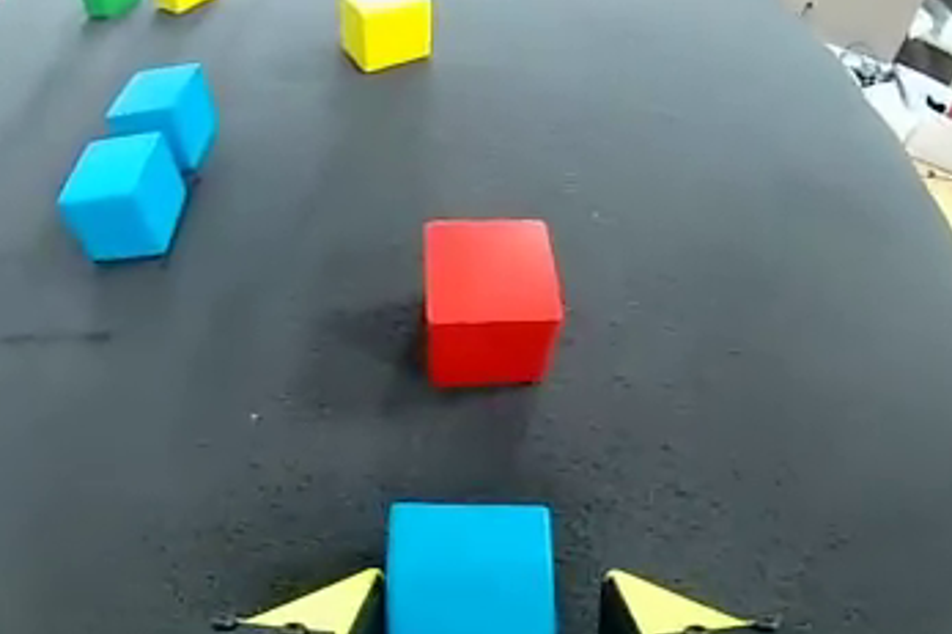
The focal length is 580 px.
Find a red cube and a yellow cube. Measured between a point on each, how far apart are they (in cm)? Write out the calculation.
Red cube: at (495, 300), depth ≈ 12.8 cm
Yellow cube: at (385, 17), depth ≈ 20.1 cm
Difference in the image plane ≈ 13.2 cm
Depth difference = 20.1 - 12.8 = 7.3 cm
Distance = sqrt(difference in the image plane^2 + depth difference^2) = sqrt(13.2^2 + 7.3^2) = 15.1 cm
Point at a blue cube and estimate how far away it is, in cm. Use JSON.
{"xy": [470, 566], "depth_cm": 9.7}
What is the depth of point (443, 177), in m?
0.19
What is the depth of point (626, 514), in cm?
13.7
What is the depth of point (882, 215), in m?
0.21
